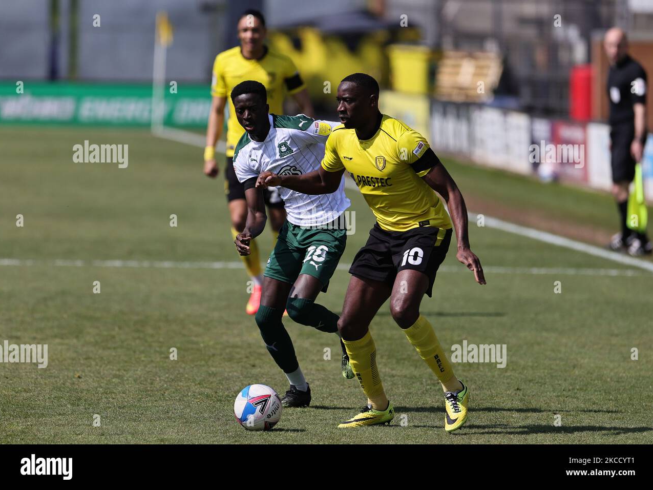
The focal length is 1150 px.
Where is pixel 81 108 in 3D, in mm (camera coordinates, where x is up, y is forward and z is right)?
(4573, 38665, -8220)

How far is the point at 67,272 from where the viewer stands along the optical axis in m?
13.3

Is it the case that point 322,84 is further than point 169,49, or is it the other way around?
point 169,49

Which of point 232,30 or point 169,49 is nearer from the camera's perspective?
point 232,30

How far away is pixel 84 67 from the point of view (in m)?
56.1

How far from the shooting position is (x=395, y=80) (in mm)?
41841

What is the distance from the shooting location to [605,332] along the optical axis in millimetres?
10536

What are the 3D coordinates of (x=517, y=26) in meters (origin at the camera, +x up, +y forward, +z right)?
(7.89, 41.68, 6.88)

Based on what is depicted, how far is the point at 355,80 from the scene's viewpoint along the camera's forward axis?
7.04 meters

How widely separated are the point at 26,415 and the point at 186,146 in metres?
24.9

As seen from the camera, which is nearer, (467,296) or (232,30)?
(467,296)

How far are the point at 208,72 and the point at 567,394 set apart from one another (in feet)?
146

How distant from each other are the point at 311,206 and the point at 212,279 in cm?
499

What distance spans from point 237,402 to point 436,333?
11.9ft

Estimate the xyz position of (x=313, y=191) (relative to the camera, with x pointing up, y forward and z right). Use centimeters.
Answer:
(36, 773, -9)

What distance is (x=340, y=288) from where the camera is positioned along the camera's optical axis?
41.9 feet

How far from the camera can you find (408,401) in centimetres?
804

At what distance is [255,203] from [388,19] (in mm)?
39551

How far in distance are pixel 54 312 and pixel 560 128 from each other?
46.7 feet

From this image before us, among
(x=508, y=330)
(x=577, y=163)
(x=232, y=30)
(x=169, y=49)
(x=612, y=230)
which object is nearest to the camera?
(x=508, y=330)

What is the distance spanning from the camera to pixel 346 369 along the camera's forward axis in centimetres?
805

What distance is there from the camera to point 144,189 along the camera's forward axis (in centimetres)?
2202

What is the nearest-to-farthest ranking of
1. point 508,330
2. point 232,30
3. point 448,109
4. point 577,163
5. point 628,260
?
point 508,330, point 628,260, point 577,163, point 448,109, point 232,30
